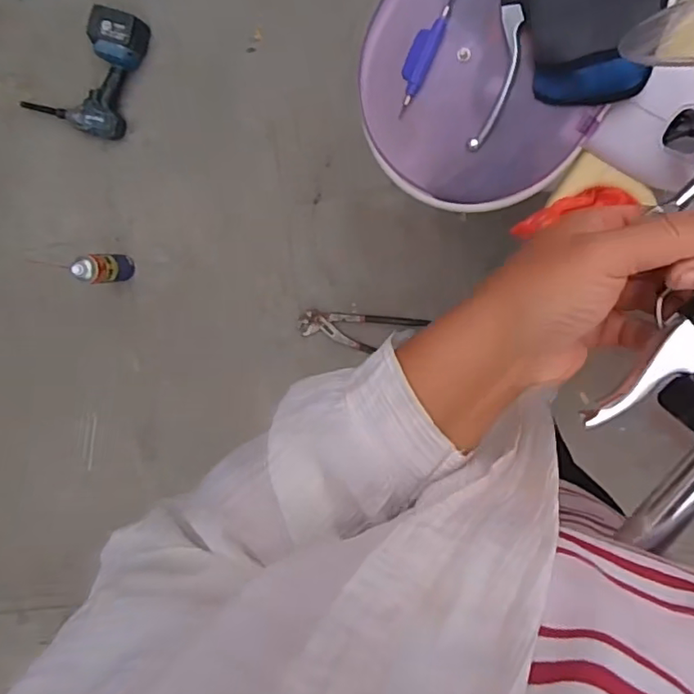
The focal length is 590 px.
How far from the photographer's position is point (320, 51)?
4.192ft

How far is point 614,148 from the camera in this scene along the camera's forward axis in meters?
0.592

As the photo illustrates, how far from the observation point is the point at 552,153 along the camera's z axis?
0.618 meters

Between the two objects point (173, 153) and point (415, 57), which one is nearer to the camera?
point (415, 57)

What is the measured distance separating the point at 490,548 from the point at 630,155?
1.671 feet

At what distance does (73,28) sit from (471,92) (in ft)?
4.071

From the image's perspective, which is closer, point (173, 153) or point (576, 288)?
point (576, 288)

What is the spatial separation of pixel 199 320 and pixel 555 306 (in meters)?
1.189

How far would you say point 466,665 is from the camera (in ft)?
0.639

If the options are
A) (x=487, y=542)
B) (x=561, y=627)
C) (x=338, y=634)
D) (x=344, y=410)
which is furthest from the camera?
(x=344, y=410)

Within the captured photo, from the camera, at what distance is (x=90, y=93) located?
4.499 ft

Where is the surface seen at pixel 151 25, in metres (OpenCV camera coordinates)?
(-0.457, -0.756, 1.344)

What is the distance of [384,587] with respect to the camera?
0.695 feet

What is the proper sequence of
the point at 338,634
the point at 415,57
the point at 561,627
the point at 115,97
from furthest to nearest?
the point at 115,97 → the point at 415,57 → the point at 561,627 → the point at 338,634

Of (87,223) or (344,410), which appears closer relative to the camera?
(344,410)

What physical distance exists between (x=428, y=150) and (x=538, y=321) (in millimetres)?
426

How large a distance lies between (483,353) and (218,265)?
118.2cm

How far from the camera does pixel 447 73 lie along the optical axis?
1.955ft

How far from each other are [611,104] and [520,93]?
0.302 ft

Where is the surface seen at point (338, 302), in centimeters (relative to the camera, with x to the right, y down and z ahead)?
(-1.9, -10.7, 135.2)

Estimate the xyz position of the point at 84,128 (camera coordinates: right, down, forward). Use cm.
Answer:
(-61.8, -51.9, 137.3)

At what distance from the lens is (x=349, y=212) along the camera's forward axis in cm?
132.2

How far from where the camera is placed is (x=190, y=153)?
141.6 cm
